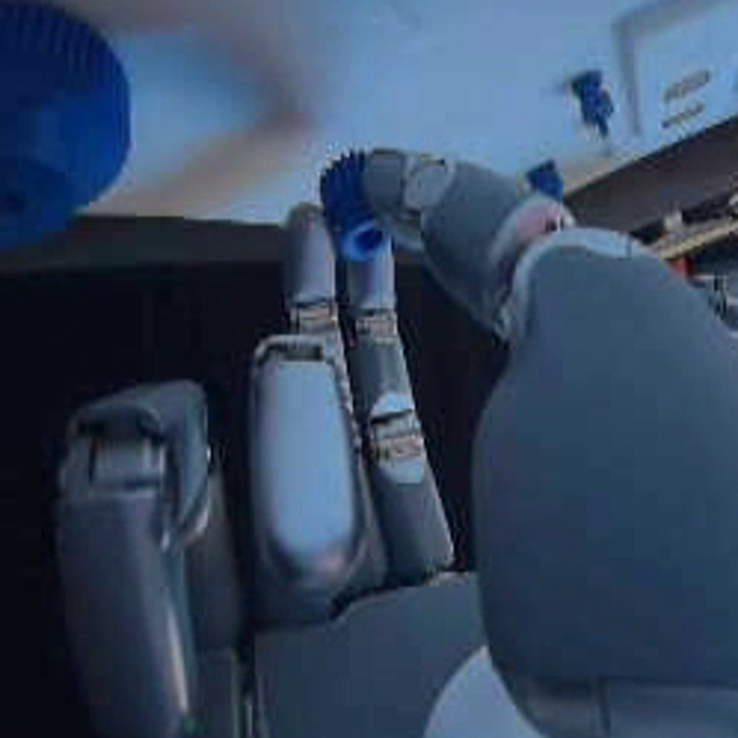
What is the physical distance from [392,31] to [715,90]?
0.562ft

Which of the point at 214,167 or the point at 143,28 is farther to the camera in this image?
the point at 214,167

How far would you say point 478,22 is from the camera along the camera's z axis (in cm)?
9.4

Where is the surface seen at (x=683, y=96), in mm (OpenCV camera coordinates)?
(144, -106, 132)

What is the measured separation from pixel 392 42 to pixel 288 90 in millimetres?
32

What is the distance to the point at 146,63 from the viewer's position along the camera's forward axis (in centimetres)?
7.9

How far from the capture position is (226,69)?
9.1 centimetres

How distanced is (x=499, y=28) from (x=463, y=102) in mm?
35

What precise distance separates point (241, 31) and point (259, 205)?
0.09 metres

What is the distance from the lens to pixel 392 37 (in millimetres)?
96

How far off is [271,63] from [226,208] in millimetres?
71

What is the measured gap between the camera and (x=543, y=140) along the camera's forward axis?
0.17m

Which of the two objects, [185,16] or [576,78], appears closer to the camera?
[185,16]

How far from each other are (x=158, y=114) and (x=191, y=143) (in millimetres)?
17

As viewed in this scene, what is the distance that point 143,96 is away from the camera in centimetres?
8.8

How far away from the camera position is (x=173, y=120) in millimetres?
101

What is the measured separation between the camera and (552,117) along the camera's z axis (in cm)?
15.5

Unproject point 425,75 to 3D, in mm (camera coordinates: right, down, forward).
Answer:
(15, -76, 114)

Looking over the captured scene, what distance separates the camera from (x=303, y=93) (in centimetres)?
10.8

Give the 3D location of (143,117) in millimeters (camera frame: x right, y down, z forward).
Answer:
(-64, -53, 94)

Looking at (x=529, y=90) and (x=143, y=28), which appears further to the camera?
(x=529, y=90)
